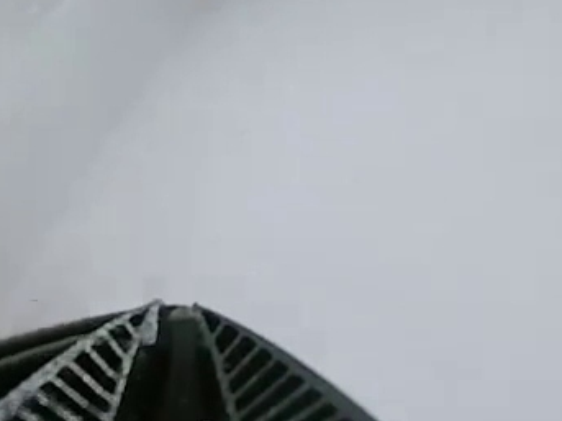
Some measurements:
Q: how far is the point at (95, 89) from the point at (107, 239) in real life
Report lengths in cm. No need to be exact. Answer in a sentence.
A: Measured point to point, the point at (107, 239) and the point at (95, 89) are 33 cm apart.
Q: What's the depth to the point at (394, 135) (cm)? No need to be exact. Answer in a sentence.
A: The z-distance from the camera to the point at (394, 135) is 81 cm.
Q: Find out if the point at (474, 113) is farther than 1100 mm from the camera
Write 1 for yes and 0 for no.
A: 0
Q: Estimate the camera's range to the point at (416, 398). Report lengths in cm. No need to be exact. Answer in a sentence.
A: The point at (416, 398) sits 61 cm from the camera.
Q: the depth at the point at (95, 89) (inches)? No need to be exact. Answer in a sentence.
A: The z-distance from the camera to the point at (95, 89) is 52 in.
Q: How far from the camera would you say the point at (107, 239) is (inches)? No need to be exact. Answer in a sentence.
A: The camera sees the point at (107, 239) at a depth of 45 in.
